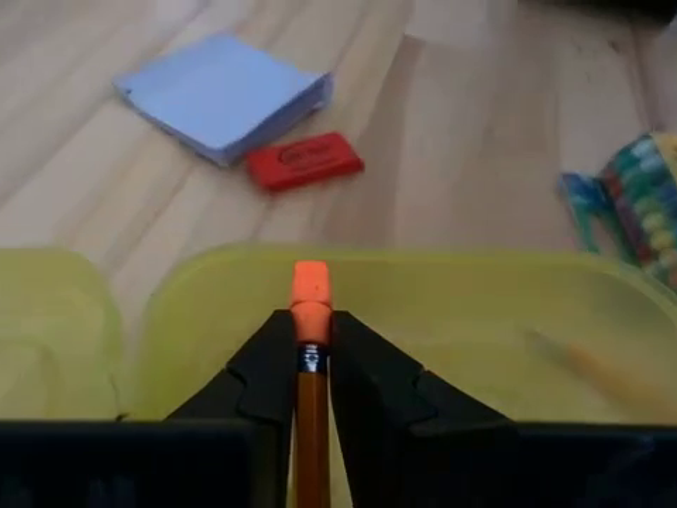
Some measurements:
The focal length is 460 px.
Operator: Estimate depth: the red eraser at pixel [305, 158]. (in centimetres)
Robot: Somewhere near 19.4 cm.
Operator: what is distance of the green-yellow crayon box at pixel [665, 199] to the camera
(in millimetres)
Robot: Depth: 172 mm.
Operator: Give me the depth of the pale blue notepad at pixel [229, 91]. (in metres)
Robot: Roughly 0.217 m.
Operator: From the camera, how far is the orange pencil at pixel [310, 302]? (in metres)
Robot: Depth: 0.104 m.
